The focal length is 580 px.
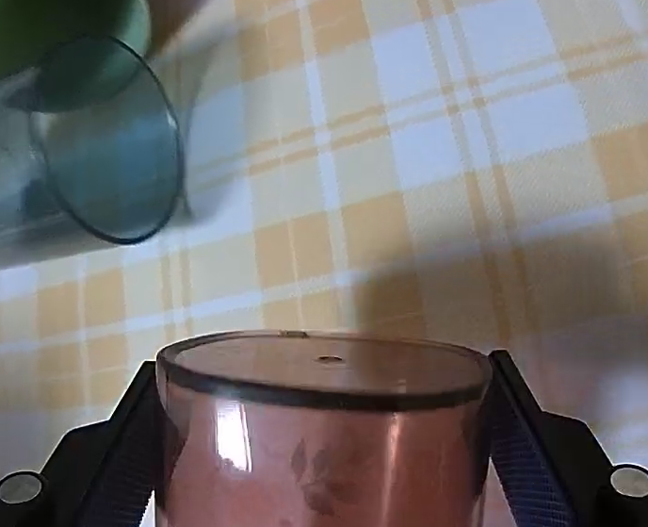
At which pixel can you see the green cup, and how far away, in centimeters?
(57, 1), 22.3 centimeters

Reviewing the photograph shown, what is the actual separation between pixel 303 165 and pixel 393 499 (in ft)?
0.386

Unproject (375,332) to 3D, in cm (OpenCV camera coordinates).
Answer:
(1.4, 1.9, 16.1)

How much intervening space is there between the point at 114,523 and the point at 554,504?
0.221 feet

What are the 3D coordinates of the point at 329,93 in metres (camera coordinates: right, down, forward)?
(0.002, -0.055, 0.183)

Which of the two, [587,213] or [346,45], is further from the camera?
[346,45]

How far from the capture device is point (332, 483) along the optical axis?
8.4 cm

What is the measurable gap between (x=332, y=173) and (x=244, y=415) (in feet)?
0.339

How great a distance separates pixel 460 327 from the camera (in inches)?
5.97

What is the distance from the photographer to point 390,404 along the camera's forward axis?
0.087m

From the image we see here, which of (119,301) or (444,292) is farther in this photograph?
(119,301)

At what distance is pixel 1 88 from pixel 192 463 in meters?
0.135

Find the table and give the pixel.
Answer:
[613,133]

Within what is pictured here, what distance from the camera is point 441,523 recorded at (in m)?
0.090

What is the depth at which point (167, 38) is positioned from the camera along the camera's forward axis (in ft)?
0.719

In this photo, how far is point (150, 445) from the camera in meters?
0.101

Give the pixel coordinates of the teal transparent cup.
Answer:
(48, 161)

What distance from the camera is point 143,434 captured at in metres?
0.098

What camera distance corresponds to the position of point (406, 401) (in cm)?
8.8

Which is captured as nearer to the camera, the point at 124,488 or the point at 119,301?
the point at 124,488
